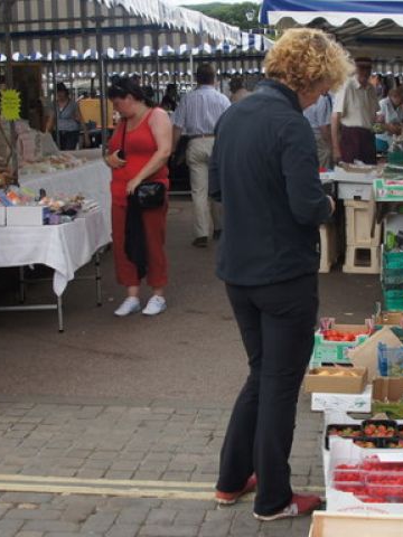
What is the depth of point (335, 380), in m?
4.941
